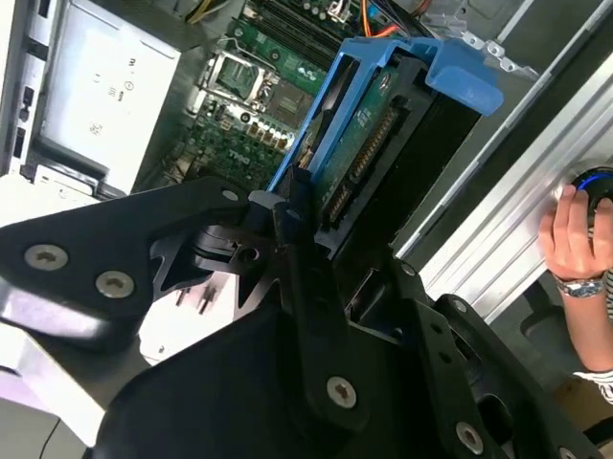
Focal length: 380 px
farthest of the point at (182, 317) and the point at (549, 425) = point at (182, 317)
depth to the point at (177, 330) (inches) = 25
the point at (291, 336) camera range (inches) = 3
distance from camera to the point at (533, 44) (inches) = 13
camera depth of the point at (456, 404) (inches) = 3
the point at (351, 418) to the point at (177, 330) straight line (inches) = 25
